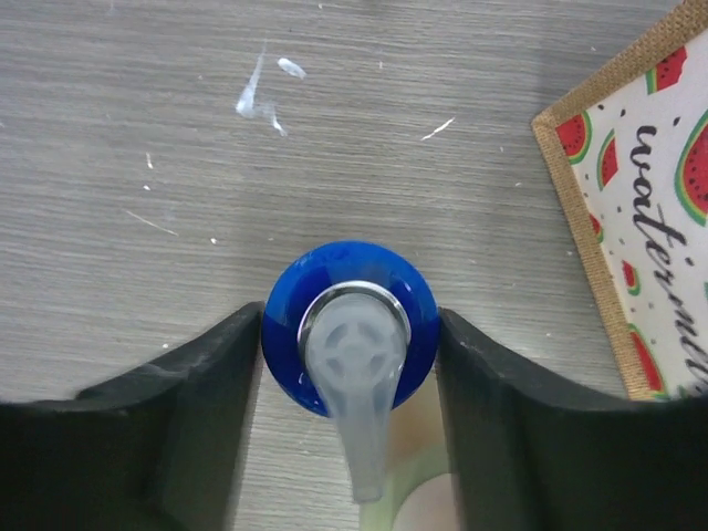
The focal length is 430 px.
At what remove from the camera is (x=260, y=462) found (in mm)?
269

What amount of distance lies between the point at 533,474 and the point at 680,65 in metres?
0.169

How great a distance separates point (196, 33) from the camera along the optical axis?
0.922 ft

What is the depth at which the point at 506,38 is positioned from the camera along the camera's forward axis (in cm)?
27.7

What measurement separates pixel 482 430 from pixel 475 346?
0.022 metres

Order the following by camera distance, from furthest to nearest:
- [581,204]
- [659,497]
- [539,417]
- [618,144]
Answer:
[581,204] → [618,144] → [539,417] → [659,497]

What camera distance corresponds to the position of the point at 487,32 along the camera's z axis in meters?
0.278

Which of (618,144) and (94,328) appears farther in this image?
(94,328)

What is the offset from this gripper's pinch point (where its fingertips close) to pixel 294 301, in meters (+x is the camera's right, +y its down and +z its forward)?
(-0.017, -0.006, -0.007)

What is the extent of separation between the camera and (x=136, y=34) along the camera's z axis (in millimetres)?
282

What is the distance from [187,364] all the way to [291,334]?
4.8cm

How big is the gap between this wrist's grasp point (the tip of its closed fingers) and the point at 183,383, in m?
0.069

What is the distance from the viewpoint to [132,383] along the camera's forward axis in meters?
0.081

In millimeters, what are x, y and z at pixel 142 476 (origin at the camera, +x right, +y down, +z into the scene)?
(-36, 36, 73)

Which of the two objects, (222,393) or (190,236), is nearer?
(222,393)

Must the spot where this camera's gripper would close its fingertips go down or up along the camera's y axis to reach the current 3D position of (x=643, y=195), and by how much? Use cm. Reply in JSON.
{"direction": "up", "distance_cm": 5.0}

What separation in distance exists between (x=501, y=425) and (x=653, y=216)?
153 mm

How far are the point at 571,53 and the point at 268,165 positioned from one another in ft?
0.682

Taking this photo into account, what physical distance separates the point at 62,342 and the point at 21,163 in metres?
0.120

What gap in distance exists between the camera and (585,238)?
260mm

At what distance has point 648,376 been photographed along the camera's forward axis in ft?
0.778

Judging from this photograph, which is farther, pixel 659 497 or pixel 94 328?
pixel 94 328

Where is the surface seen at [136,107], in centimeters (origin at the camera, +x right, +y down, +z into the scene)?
(-14.2, -10.4, 28.0)

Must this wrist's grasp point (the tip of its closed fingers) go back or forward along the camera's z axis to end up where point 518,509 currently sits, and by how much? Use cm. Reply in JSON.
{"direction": "back", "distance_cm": 6.2}

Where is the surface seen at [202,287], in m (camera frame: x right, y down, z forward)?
(-0.096, 0.012, 0.274)

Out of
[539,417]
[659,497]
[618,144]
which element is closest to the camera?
[659,497]

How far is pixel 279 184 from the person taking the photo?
0.276 meters
